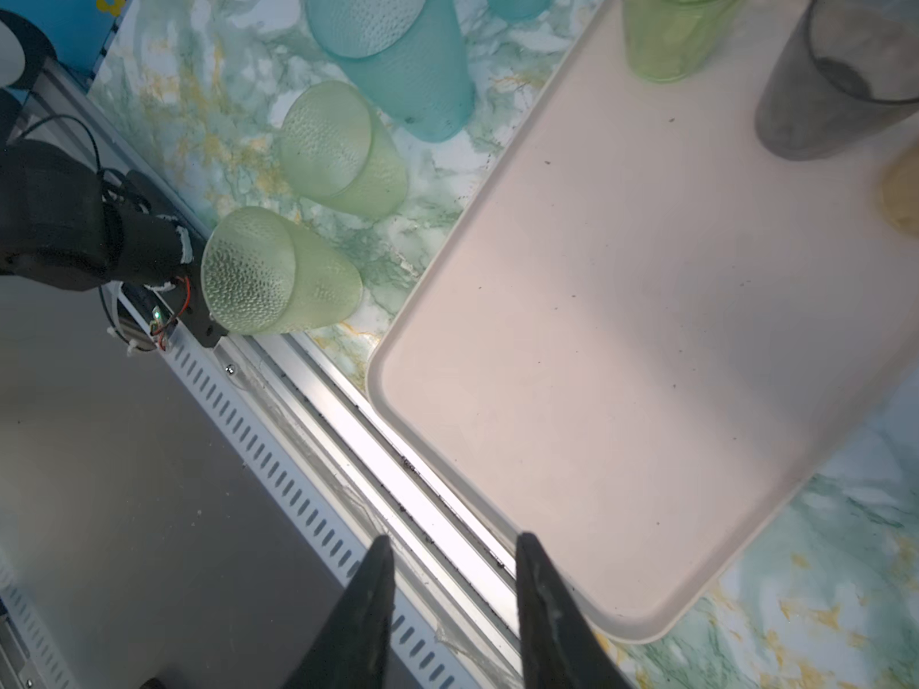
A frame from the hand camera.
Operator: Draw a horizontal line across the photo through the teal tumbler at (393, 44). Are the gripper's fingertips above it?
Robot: no
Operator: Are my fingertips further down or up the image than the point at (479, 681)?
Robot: up
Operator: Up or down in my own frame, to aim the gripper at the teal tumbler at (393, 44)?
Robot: up
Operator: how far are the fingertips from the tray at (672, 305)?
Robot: 23.2cm
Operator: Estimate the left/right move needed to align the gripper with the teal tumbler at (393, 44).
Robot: left: 2.8cm
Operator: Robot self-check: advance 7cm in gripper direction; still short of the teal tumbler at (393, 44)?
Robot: yes
